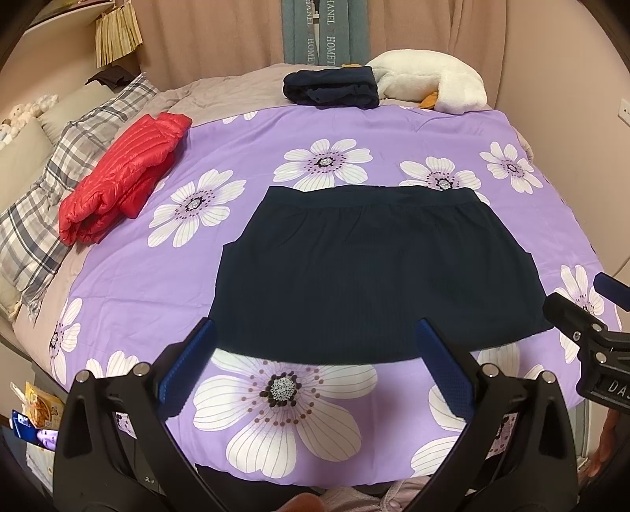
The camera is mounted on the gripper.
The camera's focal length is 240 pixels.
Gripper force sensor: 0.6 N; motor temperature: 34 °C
### Out of the purple flower sheet seen at (244, 130) and the spot at (273, 332), which one is the farther away? Answer in a sentence.
Between the spot at (273, 332) and the purple flower sheet seen at (244, 130), the one that lies farther from the camera is the purple flower sheet seen at (244, 130).

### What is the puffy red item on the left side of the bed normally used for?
Keeping a person warm

### Compute the depth difference, the spot at (333, 140) minus the spot at (436, 354). Answer in a sentence.
Along the optical axis, the spot at (333, 140) is offset behind the spot at (436, 354) by 56.4 centimeters.

### How far is the white plush toy seen at (428, 82) from me, looking through this camera? Answer in a sentence.
Along the camera's viewing axis, the white plush toy seen at (428, 82) is 61.6 centimeters out.

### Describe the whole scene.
A bed covered with a purple sheet with large white flowers sits against beige walls and curtains, with a dark garment laid flat in the middle. A puffy red jacket and plaid bedding are on the left, and a folded dark cloth and a white plush item are near the far edge. Black gripper parts with blue pads reach in from the bottom and right.

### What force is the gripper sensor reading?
0.6 N

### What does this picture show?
A dark garment is spread out on a bed with a purple floral sheet, with robot grippers in the foreground and other folded items around it.

